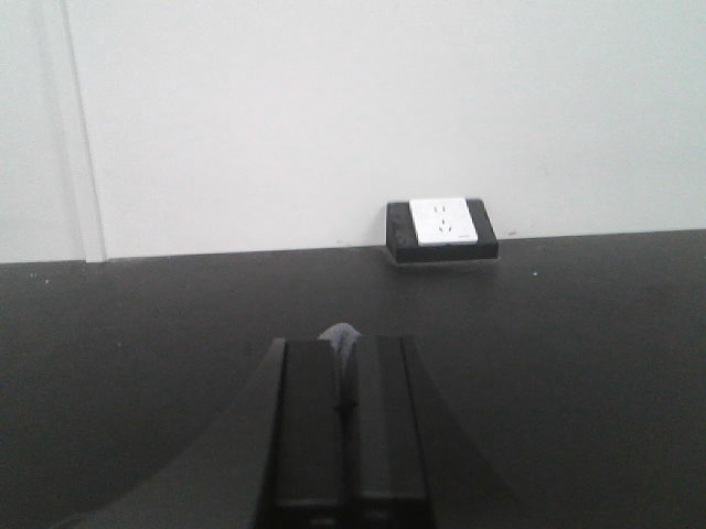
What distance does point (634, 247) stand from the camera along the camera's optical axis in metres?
0.819

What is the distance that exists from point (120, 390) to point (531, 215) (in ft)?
2.122

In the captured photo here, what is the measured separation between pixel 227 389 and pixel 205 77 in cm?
46.2

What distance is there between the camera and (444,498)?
0.235ft

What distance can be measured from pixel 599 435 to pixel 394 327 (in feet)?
0.732

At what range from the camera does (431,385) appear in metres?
0.102

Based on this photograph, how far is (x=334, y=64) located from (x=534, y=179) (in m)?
0.352

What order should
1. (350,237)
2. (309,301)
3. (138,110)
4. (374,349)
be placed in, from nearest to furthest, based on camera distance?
(374,349) < (309,301) < (138,110) < (350,237)

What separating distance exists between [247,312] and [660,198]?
2.230 ft

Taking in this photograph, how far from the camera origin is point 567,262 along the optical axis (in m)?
0.761

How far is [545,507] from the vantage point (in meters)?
0.342

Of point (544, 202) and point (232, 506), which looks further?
point (544, 202)

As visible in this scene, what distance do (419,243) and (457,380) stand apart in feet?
1.012

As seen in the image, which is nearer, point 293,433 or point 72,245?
point 293,433

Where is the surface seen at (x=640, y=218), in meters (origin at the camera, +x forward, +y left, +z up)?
(0.880, -0.480, 0.038)

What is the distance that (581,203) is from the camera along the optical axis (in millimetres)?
863

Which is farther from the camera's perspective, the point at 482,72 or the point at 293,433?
the point at 482,72

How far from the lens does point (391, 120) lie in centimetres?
79.5

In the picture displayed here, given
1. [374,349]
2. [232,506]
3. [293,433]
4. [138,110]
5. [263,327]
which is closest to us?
[232,506]

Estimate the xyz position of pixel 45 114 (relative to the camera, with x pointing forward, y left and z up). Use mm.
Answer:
(747, 402, 175)

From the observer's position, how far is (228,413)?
91 millimetres

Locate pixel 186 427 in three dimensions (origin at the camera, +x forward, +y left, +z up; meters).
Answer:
(0.425, 0.119, -0.144)

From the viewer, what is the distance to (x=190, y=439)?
41.1 centimetres
